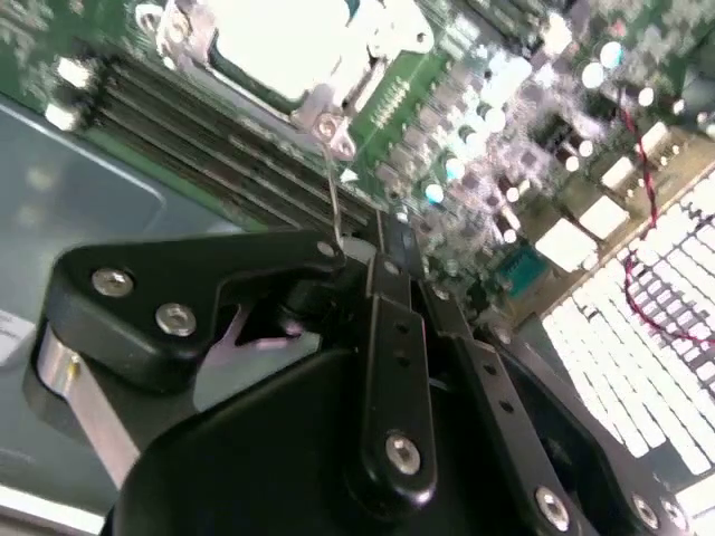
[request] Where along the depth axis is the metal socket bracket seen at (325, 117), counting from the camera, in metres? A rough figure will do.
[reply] 0.19 m
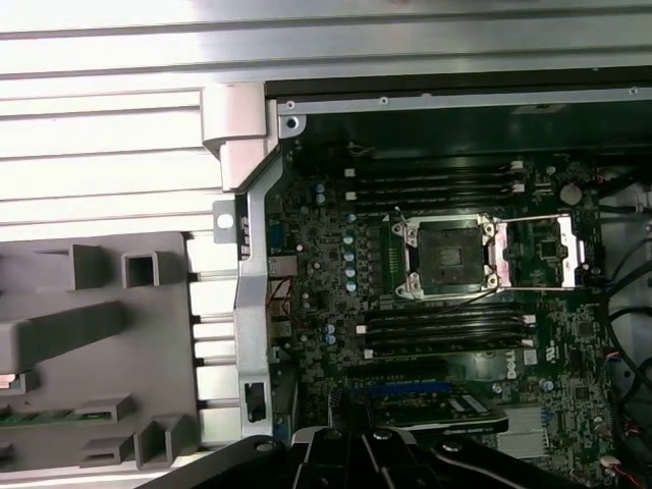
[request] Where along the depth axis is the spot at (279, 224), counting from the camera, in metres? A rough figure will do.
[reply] 0.36 m
